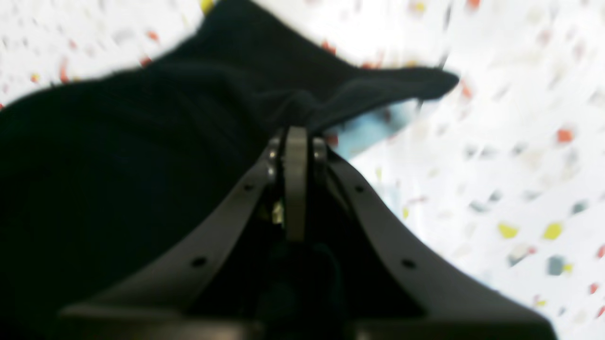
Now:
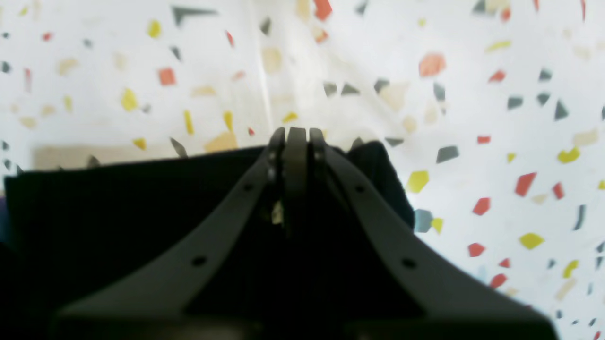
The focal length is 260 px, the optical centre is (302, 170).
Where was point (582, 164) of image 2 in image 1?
out of view
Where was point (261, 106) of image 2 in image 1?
[409, 163]
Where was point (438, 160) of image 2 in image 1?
[572, 214]
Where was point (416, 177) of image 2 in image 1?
[550, 228]
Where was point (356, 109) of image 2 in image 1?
[494, 168]
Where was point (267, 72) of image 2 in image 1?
[417, 136]
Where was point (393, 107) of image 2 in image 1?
[530, 167]
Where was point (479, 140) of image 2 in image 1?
out of view
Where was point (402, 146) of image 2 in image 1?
[537, 200]
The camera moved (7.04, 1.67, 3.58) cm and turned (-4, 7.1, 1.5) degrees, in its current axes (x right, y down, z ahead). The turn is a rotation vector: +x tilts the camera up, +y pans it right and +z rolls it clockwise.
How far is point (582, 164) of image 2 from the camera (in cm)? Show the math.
Same point in image 1: out of view, so can't triangulate
Depth ≈ 13.6 cm
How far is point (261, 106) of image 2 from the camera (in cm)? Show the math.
Same point in image 1: (409, 163)
Lens distortion: small
Without the rotation = (409, 163) rotated by (4, -7.1, -1.5) degrees = (373, 143)
Shift in x = 373 − 261 = 112 px
Pixels from centre = 373 − 302 = 71 px
Depth = (focal length × move right − pixels from centre × move ahead) / shift = (260 × 7.04 − 71 × 3.58) / 112 = (1830.4 − 254.18) / 112 = 1576.22 / 112 = 14.1 cm
